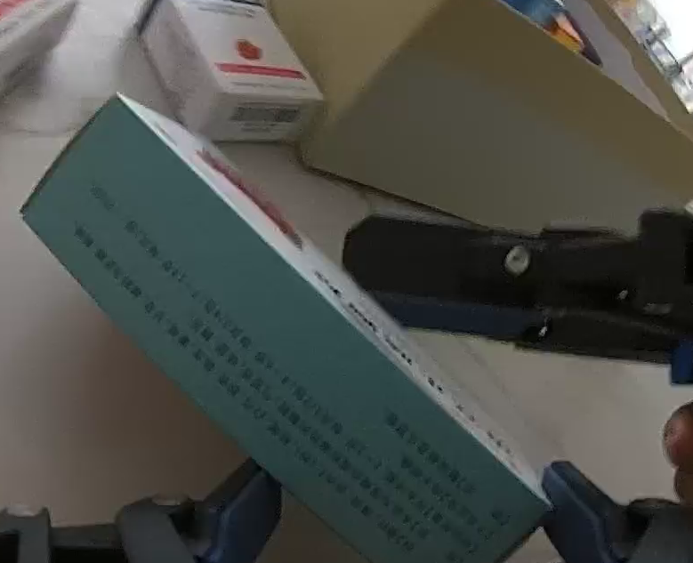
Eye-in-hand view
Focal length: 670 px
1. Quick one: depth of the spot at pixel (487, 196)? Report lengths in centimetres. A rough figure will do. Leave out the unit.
34
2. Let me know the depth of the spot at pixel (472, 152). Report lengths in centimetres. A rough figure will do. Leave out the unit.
31
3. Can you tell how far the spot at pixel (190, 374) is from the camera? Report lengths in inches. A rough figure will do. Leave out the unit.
4
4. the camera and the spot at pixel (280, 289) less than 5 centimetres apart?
no
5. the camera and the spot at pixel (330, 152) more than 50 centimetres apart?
no
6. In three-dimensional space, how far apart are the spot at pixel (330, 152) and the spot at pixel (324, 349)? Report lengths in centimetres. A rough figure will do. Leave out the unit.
19
